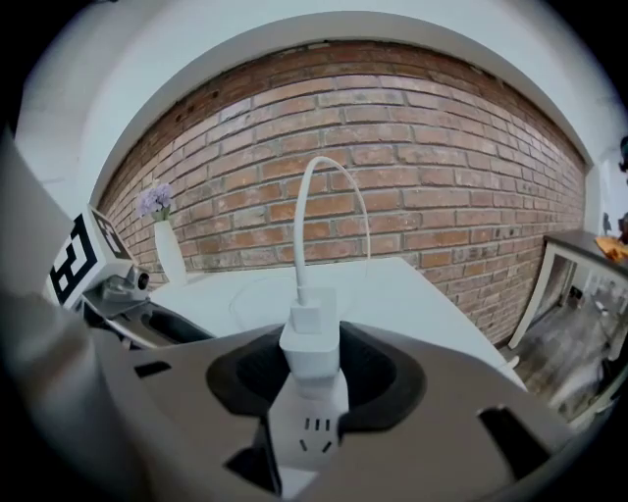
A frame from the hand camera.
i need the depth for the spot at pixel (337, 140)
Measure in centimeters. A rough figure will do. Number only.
33
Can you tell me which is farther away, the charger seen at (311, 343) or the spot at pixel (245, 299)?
spot at pixel (245, 299)
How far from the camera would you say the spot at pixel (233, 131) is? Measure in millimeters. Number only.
342
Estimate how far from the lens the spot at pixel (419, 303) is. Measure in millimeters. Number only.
193
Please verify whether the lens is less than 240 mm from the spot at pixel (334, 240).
No
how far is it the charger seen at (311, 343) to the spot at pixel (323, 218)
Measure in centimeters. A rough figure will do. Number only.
33
